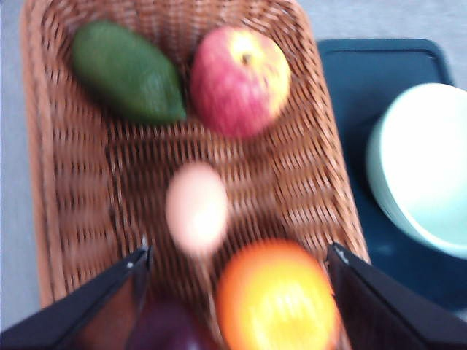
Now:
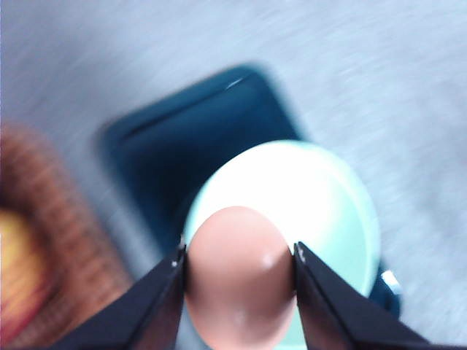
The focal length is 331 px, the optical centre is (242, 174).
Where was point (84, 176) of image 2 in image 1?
hidden
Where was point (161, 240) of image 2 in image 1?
hidden
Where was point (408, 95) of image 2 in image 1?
out of view
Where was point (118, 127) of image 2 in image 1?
[326, 45]
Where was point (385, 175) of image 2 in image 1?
out of view
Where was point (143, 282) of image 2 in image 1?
on the gripper
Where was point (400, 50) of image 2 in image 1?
out of view
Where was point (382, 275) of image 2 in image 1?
out of view
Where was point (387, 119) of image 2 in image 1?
out of view
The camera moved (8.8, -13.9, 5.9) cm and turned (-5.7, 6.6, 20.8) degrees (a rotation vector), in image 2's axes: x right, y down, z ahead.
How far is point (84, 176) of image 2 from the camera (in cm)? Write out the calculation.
Match in image 1: hidden, so can't triangulate
Estimated depth ≈ 25.5 cm
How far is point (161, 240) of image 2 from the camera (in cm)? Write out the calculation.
Match in image 1: hidden, so can't triangulate
Estimated depth ≈ 25.9 cm
